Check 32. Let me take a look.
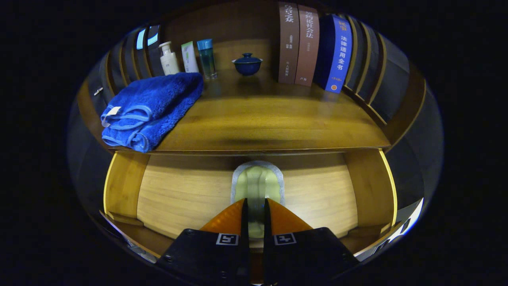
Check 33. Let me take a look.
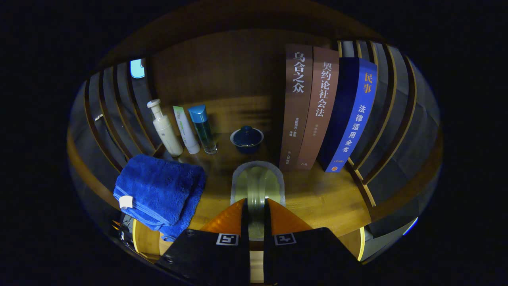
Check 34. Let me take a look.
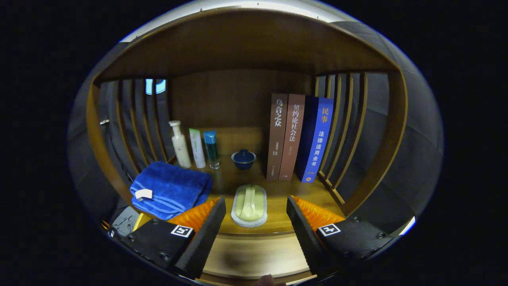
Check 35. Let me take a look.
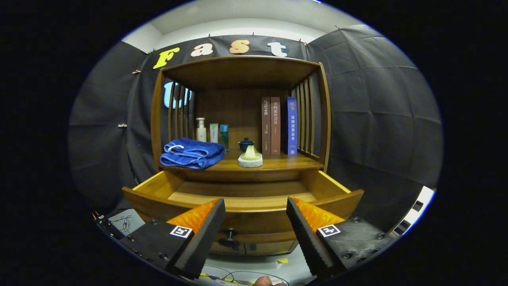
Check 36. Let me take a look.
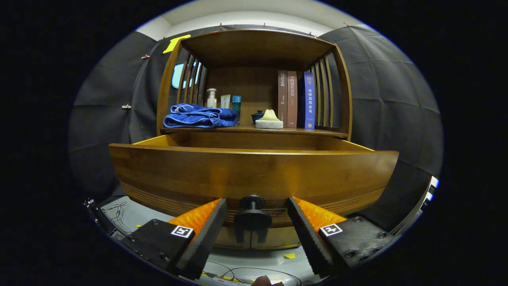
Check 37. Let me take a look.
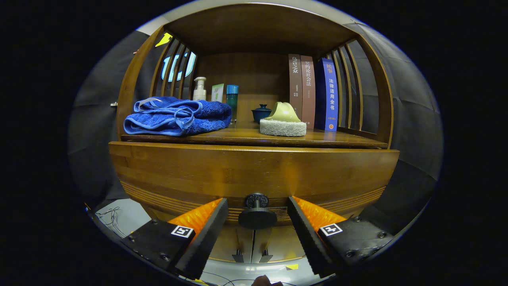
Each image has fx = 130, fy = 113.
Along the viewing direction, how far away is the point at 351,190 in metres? Somewhere near 0.146 m.
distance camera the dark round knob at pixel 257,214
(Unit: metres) That's 0.110 m.
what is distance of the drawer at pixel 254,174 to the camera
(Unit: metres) 0.135 m, roughly.
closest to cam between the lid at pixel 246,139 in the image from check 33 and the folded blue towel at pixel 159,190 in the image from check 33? The folded blue towel is closer.
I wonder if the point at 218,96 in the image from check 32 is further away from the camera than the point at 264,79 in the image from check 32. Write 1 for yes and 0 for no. 0
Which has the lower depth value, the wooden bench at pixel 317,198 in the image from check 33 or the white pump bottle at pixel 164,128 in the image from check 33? the wooden bench
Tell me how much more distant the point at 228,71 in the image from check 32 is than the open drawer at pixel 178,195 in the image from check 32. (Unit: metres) Around 0.110 m deeper.
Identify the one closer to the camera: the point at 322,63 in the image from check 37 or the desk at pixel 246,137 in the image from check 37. That's the desk at pixel 246,137 in the image from check 37.
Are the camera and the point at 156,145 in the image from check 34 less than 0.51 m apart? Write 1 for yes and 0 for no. 1
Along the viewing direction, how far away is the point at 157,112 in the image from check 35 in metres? 0.308 m or so.
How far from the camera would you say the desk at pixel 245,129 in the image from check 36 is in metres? Roughly 0.298 m.
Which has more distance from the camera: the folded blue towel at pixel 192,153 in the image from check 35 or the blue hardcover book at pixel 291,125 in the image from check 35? The blue hardcover book, I'd say.
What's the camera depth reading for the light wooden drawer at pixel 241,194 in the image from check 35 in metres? Close to 0.416 m.
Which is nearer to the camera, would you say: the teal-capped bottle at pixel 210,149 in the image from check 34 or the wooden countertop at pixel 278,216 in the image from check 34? The wooden countertop is closer to the camera.
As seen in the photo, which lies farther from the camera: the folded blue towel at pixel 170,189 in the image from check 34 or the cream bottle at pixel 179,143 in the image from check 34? The cream bottle, I'd say.
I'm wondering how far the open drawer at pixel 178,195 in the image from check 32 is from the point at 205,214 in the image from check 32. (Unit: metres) Estimated: 0.073 m.
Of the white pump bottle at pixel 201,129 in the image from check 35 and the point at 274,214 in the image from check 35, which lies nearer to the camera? The point at 274,214 in the image from check 35, it seems.
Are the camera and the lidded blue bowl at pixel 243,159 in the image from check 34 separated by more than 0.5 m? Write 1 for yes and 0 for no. 0
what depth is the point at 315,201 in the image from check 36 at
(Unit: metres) I'd estimate 0.147 m.
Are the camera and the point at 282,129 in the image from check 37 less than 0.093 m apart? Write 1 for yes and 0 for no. 0
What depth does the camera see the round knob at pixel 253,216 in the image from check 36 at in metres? The round knob at pixel 253,216 in the image from check 36 sits about 0.110 m away.
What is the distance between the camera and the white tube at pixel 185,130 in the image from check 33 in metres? 0.272 m.
